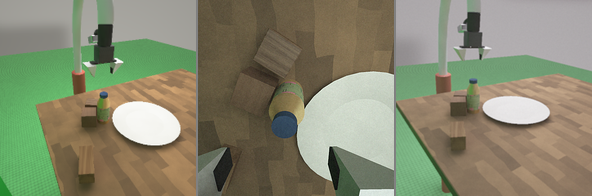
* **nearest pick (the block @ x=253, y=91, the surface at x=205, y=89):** the block @ x=253, y=91
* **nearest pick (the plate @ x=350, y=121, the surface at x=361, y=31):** the surface at x=361, y=31
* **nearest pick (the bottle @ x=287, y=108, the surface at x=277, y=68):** the bottle @ x=287, y=108
